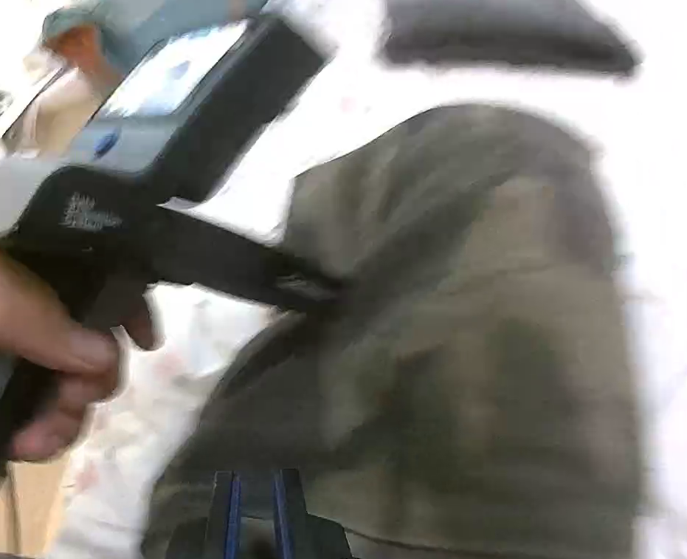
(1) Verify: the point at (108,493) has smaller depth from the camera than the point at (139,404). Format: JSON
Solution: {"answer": true}
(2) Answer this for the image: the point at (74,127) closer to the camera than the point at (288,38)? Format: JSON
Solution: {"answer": false}
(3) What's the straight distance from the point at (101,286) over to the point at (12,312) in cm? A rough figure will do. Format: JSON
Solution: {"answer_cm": 2}
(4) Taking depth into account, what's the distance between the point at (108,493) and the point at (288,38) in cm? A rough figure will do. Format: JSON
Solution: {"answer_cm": 24}
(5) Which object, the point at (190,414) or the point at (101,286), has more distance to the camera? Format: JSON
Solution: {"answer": "point at (190,414)"}
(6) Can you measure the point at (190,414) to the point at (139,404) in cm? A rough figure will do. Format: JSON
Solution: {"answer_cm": 4}
